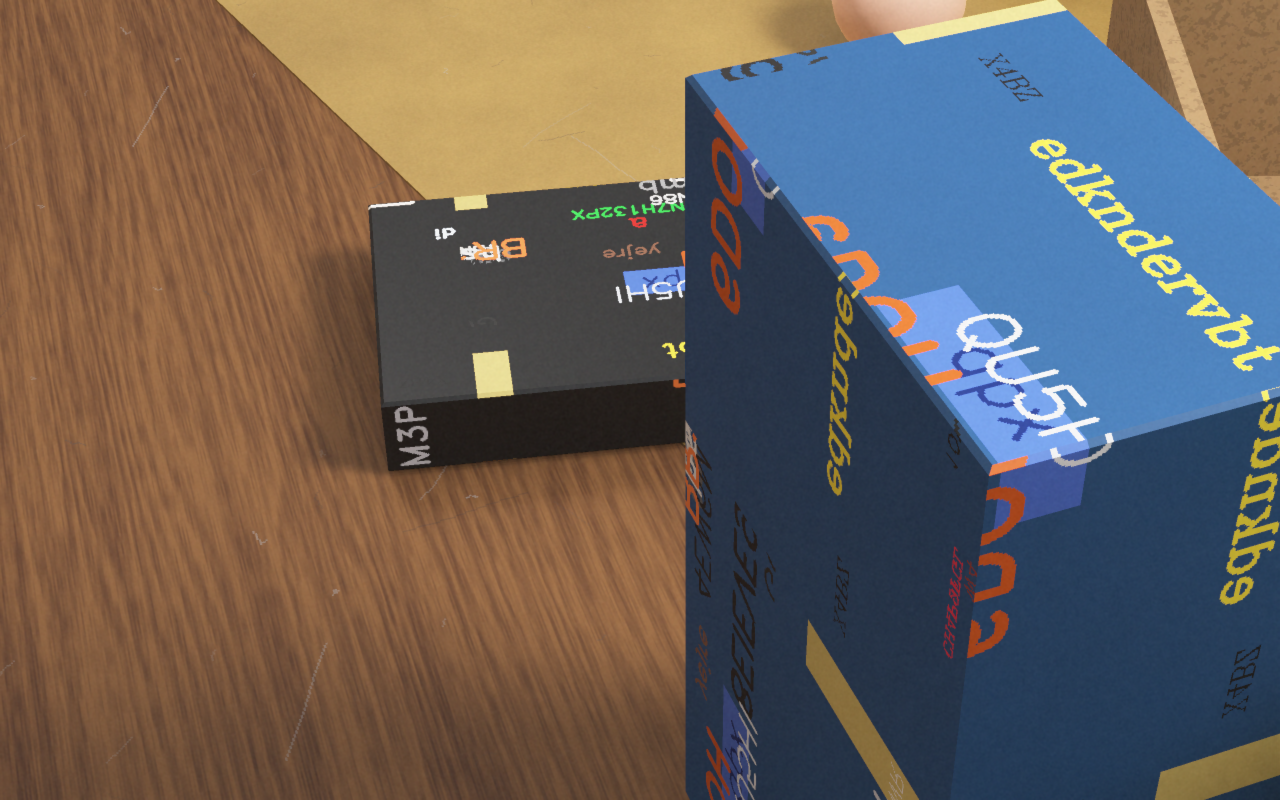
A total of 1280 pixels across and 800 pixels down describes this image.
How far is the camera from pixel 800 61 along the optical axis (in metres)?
0.325

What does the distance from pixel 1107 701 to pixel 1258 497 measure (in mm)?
36

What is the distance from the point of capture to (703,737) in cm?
40.5

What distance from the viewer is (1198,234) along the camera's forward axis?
0.949 ft

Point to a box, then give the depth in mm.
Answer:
[530,322], 514 mm

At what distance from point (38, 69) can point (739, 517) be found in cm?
37.9

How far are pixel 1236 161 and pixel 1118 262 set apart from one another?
32.3 centimetres

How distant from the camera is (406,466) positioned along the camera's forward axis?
0.504 meters

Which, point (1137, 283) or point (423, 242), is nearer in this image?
point (1137, 283)

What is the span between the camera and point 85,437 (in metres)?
0.517

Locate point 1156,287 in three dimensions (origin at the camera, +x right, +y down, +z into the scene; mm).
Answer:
(67, -15, 280)

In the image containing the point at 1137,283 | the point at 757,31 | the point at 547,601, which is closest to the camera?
the point at 1137,283

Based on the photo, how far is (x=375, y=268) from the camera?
0.532 m

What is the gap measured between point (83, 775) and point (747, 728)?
0.146 m

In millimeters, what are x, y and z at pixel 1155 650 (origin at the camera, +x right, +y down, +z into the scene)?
(69, 33, 287)

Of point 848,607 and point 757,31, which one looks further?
point 757,31

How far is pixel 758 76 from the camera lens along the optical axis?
322 millimetres

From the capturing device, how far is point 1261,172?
59.0 cm
